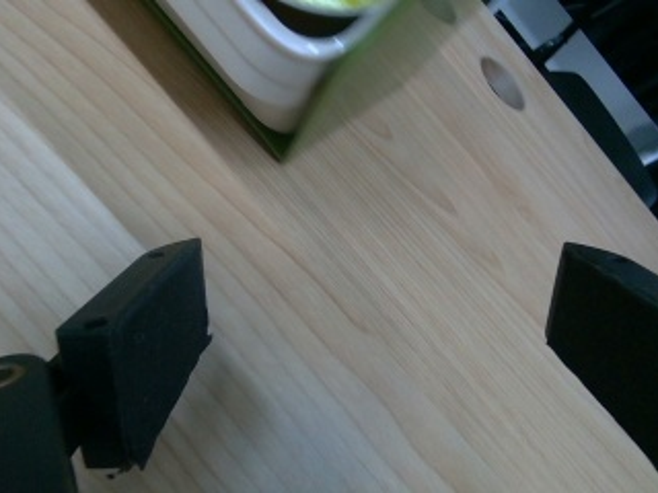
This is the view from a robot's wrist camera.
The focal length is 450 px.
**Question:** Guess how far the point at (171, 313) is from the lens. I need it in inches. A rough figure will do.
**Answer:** Approximately 3 inches.

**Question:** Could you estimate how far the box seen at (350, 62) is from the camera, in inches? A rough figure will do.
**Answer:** Around 4 inches.

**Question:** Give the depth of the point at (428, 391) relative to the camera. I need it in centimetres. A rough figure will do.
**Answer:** Somewhere near 17 centimetres.

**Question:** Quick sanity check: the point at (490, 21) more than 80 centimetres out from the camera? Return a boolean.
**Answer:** False

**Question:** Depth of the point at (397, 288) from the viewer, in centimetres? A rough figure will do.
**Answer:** I'd say 18 centimetres.

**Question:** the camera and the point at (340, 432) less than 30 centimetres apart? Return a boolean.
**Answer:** True

